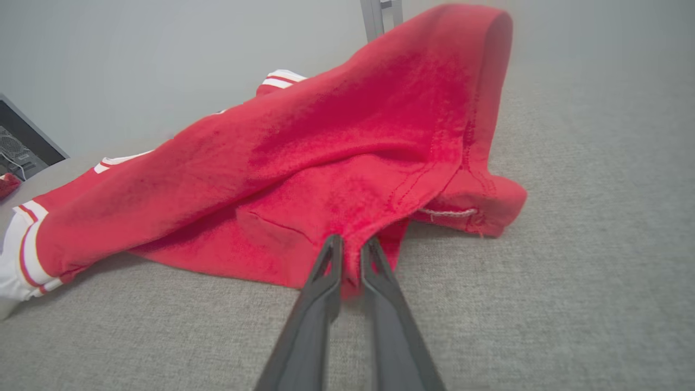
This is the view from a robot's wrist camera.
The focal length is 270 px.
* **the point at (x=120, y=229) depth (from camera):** 15 centimetres
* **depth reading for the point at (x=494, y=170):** 16 centimetres
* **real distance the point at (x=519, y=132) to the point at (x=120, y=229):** 26 centimetres
